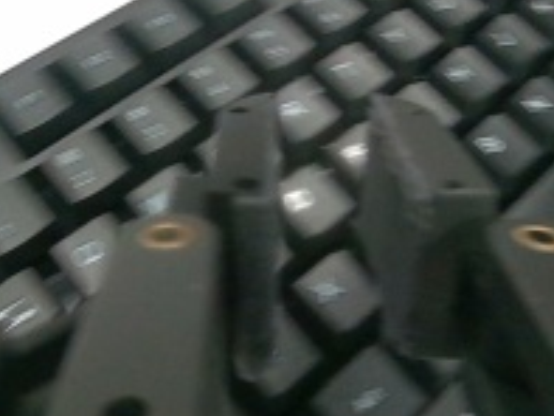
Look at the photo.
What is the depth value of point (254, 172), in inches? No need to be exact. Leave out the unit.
4
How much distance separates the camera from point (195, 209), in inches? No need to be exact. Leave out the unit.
3
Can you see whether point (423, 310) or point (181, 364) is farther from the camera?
point (423, 310)
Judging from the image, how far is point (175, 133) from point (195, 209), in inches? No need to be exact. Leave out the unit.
2
